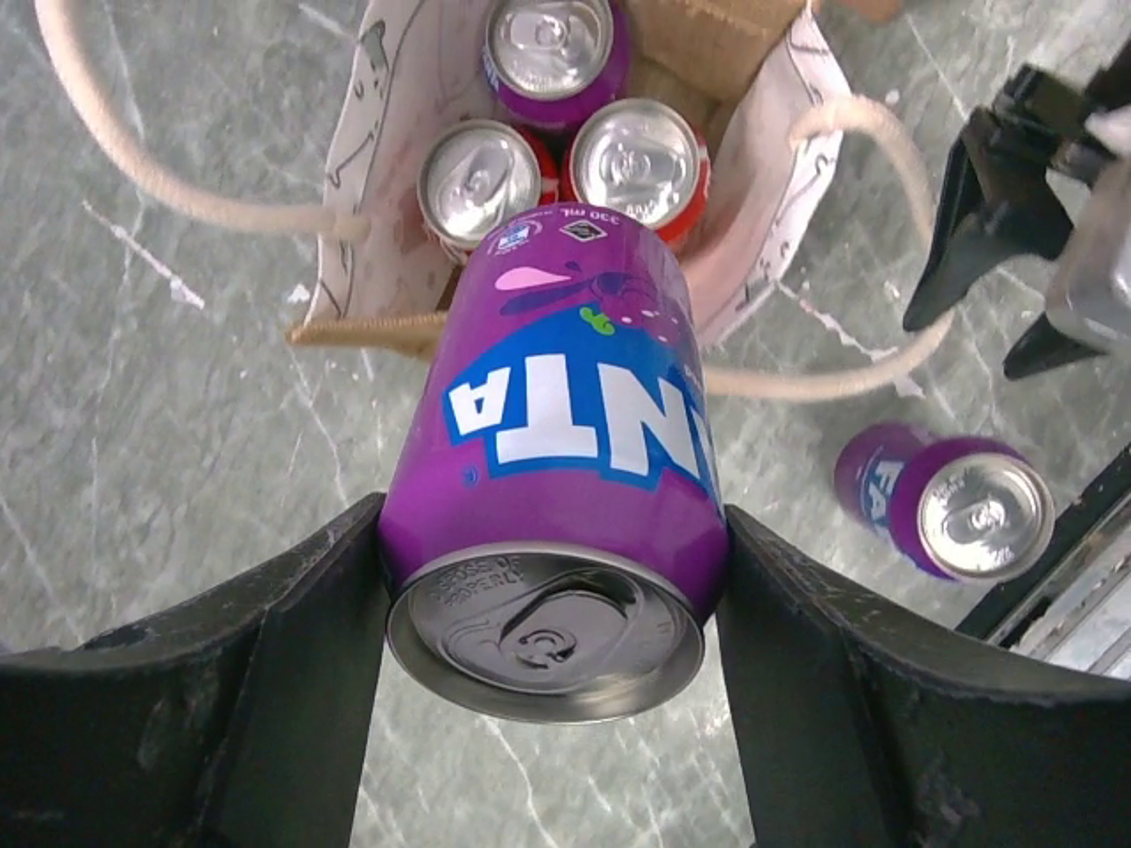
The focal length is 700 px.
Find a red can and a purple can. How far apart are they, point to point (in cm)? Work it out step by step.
Red can: at (638, 159), depth: about 28.7 cm
Purple can: at (555, 546), depth: about 10.5 cm
Offset in the image plane: about 13.4 cm
Depth offset = 28.7 - 10.5 = 18.2 cm
Total distance = sqrt(offset in the image plane^2 + depth offset^2) = sqrt(13.4^2 + 18.2^2) = 22.6 cm
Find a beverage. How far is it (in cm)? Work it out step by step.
Pixel: (555, 53)
Opposite edges: (483, 65), (628, 65)
Size in the image = 628 - 483 = 145 px
Actual size: about 6.2 cm
Distance = focal length * actual size / size in the image = 700 * 6.2 / 145 = 29.9 cm
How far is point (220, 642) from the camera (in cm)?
7.6
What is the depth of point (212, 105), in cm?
42.4
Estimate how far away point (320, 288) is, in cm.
27.2
